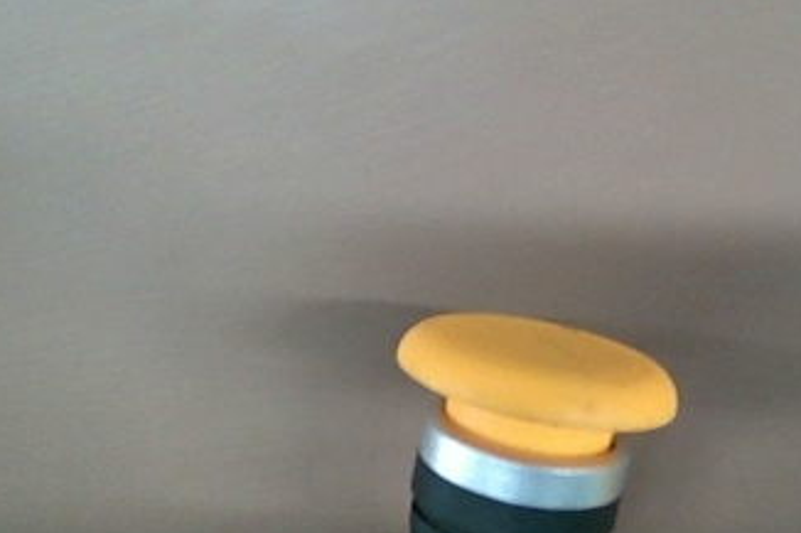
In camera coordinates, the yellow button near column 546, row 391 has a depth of 12 centimetres.
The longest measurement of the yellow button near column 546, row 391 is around 4 centimetres.
